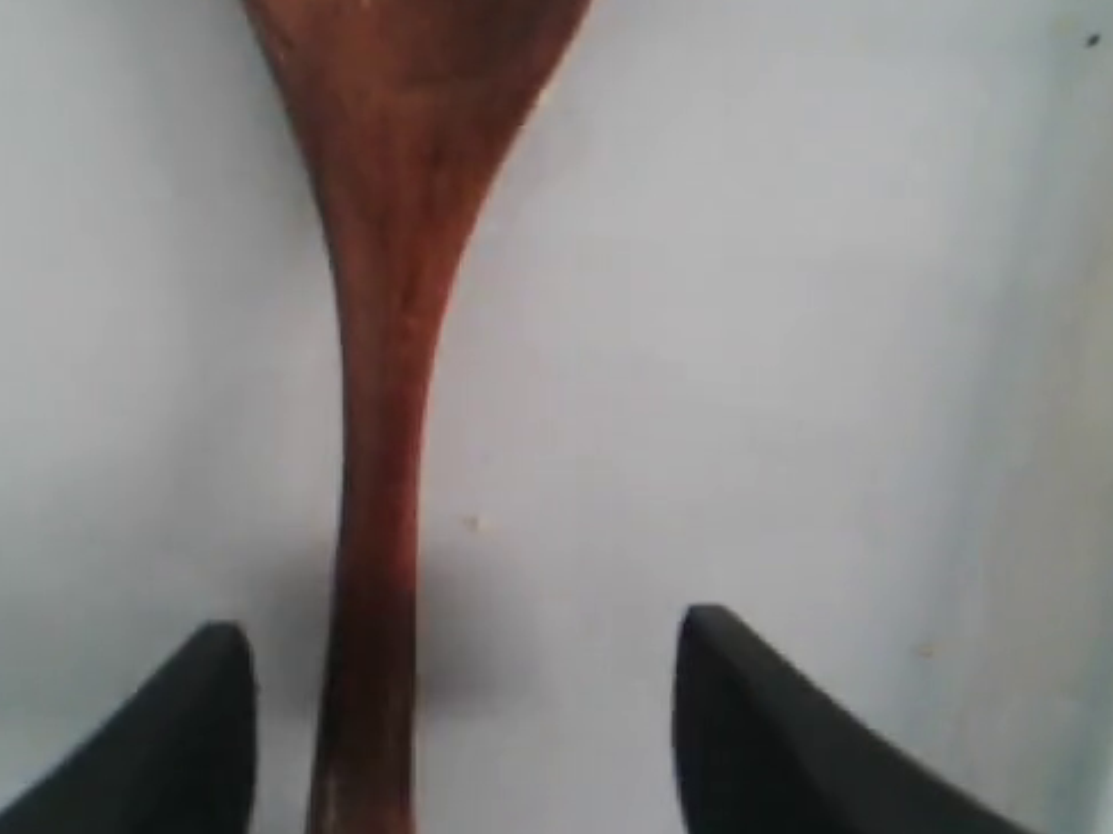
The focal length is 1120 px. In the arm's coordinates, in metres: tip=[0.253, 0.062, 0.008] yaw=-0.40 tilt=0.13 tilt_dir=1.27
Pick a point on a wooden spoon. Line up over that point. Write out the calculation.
Wooden spoon: pixel (417, 26)
Spot straight below the gripper: (457, 640)
Gap right in the image ≈ -0.005 m
Gap up in the image ≈ 0.068 m
Image right, in the arm's axes = (cos(yaw), sin(yaw)) = (cos(-0.40), sin(-0.40)) = (0.921, -0.389)
Image up, in the arm's axes = (-sin(yaw), cos(yaw)) = (0.389, 0.921)
Move = gap right × image right + gap up × image up = -0.005 × (0.921, -0.389) + 0.068 × (0.389, 0.921) = (0.022, 0.065) m
Goal = tip + move = (0.253, 0.062) + (0.022, 0.065) = (0.275, 0.127) m
Length of the move = √(0.022² + 0.065²) = 0.069 m
Lined up before the move (within 0.02 m)? 0.069 ≥ 0.02, so no
